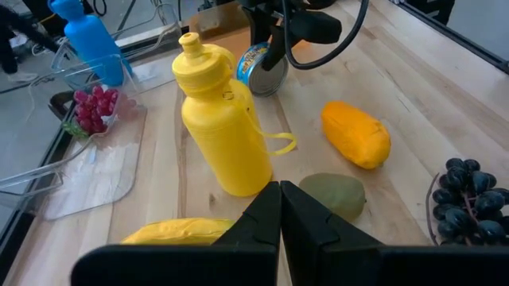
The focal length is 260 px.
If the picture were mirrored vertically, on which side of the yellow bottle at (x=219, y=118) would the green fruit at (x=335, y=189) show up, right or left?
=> right
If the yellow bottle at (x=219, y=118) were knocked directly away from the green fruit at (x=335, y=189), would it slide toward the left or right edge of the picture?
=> left
